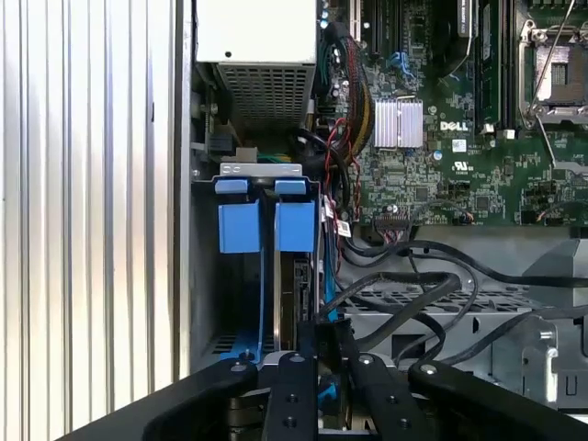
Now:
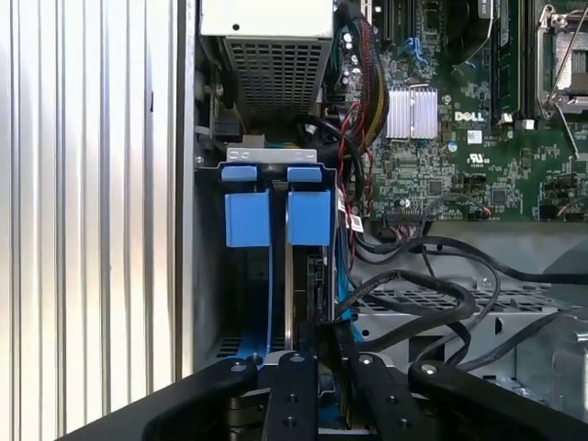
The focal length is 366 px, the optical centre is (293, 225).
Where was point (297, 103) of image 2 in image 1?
[288, 116]
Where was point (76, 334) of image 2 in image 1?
[81, 333]
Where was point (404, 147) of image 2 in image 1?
[392, 155]
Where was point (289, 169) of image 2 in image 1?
[277, 182]
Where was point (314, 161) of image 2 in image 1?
[300, 174]
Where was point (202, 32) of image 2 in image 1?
[197, 59]
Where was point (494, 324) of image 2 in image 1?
[472, 324]
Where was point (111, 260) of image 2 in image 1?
[114, 263]
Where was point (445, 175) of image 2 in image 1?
[431, 181]
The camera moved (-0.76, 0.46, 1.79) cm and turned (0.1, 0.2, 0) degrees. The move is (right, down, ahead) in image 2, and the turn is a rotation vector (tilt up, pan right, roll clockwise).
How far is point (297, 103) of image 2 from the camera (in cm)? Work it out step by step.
Same point in image 1: (288, 116)
Lens distortion: small
Corrected for the turn = (288, 116) rotated by (-0.1, -0.2, 0) degrees = (287, 117)
Parallax in y = 117 − 103 = 14 px
Pixels from centre = 117 − 225 = -108 px
Depth = (focal length × move down − pixels from centre × move ahead) / parallax = (366 × 0.46 − (-108) × 1.79) / 14 = (168.36 − (-193.32)) / 14 = 361.68 / 14 = 25.8 cm
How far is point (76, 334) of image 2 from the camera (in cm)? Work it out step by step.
Same point in image 1: (81, 333)
Lens distortion: small
Corrected for the turn = (81, 333) rotated by (-0.1, -0.2, 0) degrees = (79, 334)
Parallax in x = 79 − 76 = 3 px, too small to triangulate
Depth ≈ 31.3 cm
